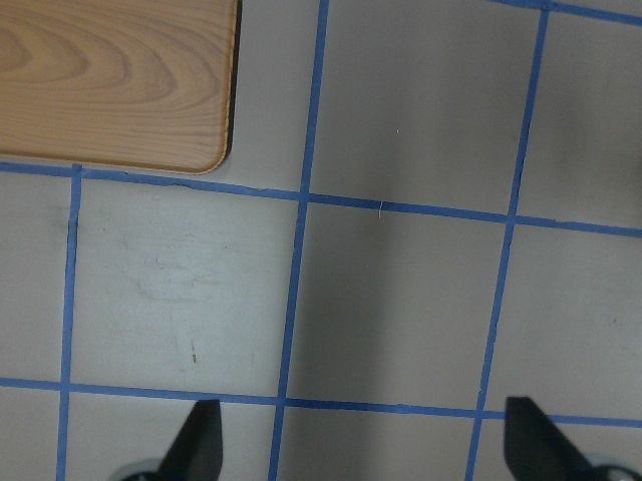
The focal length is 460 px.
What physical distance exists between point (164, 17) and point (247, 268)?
27.6 cm

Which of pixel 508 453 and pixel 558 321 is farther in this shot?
pixel 558 321

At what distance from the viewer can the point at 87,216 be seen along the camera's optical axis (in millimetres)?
497

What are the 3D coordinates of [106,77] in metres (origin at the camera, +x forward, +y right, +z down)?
(0.480, -0.227, -0.168)

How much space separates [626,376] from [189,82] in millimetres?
623

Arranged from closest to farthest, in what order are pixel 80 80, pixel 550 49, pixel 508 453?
pixel 508 453 < pixel 80 80 < pixel 550 49

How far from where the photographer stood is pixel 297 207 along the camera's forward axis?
1.690ft

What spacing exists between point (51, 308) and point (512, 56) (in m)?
0.578

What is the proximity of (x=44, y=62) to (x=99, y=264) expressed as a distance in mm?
215

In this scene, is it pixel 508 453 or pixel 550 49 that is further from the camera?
pixel 550 49

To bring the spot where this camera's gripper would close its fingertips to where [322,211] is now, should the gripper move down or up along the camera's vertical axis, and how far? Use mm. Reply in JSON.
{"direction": "up", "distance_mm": 90}

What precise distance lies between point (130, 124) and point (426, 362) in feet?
1.393

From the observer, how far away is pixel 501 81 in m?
0.517

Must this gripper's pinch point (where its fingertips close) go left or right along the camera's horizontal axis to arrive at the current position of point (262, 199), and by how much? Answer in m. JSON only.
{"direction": "left", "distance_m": 0.081}

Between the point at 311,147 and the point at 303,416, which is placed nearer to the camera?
the point at 311,147

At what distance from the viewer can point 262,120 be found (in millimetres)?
501

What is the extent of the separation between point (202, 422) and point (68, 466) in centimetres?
52.0

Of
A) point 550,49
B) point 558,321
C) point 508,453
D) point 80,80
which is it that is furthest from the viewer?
point 558,321

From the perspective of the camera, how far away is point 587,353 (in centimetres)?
56.6

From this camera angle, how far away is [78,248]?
19.71 inches

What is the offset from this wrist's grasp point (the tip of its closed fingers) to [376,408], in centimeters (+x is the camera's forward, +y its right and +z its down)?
(39.0, 4.9, 14.2)

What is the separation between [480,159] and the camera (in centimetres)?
52.6

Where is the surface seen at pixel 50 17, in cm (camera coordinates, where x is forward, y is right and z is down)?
(46.8, -27.9, -22.6)

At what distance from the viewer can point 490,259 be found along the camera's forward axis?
21.29 inches

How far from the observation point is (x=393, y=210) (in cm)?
52.5

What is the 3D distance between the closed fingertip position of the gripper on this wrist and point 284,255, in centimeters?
36.7

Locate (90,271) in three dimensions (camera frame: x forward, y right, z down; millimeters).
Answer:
(505, -255, 34)
